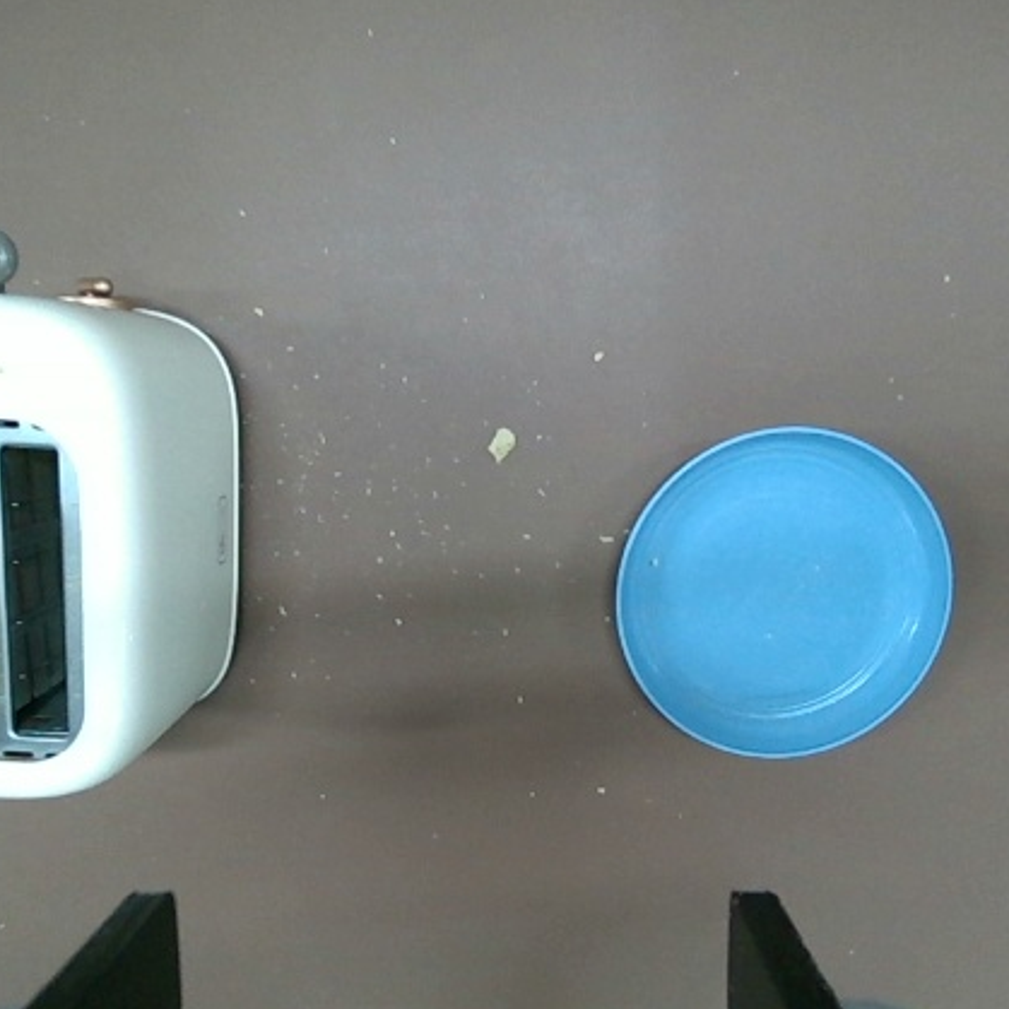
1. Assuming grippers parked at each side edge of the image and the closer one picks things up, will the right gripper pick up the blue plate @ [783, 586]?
yes
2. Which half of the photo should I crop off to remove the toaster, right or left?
left
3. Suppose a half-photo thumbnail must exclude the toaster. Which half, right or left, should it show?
right
